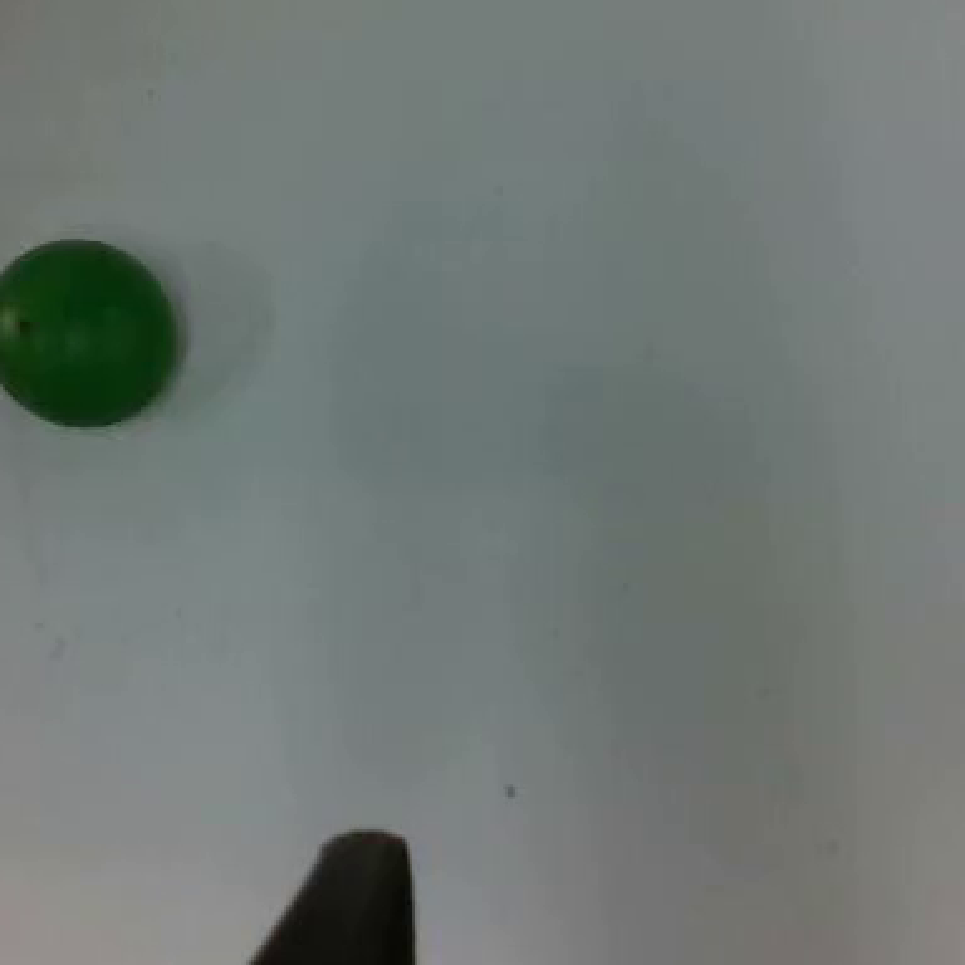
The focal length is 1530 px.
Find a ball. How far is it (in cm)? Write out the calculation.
Pixel: (76, 332)
Edges: (10, 263), (151, 403)
Size in pixels = sqrt((151 - 10)^2 + (403 - 263)^2) = 199 px
True size: about 4.5 cm
Distance from the camera = focal length * true size / size in pixels = 1530 * 4.5 / 199 = 34.6 cm
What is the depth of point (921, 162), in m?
0.395
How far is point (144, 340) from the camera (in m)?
0.358
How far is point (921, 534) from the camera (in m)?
0.370
